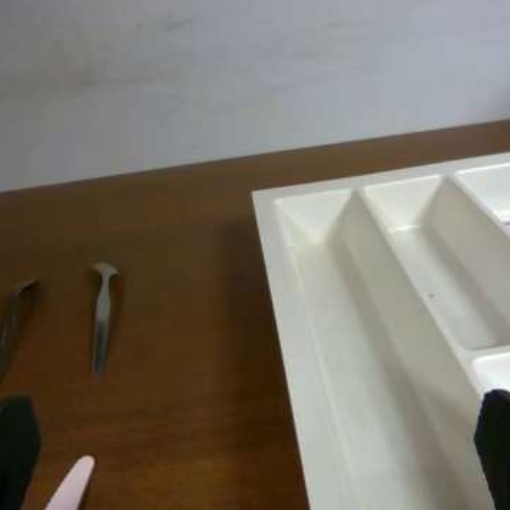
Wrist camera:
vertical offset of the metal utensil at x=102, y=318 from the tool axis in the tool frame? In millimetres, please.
It's 138 mm down.
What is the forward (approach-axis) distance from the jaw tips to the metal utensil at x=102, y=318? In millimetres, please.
Still 240 mm.
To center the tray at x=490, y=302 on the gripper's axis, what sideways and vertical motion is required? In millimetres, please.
Move the gripper 173 mm right and 115 mm down.
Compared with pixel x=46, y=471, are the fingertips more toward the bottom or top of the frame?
The fingertips are closer to the top edge than pixel x=46, y=471.
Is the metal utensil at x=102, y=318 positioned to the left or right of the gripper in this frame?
Left, I think.
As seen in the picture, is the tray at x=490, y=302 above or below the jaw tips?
The tray at x=490, y=302 appears above the jaw tips in the picture.
